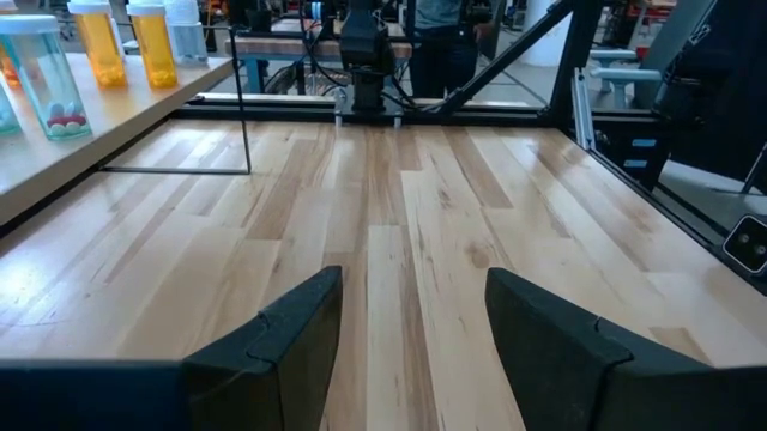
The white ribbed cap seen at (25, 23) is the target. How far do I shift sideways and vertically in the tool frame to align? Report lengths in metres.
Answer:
0.188 left, then 0.081 up
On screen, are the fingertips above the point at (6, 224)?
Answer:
no
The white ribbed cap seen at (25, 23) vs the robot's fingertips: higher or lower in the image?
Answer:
higher
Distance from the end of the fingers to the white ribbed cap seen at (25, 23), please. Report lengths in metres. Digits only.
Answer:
0.235
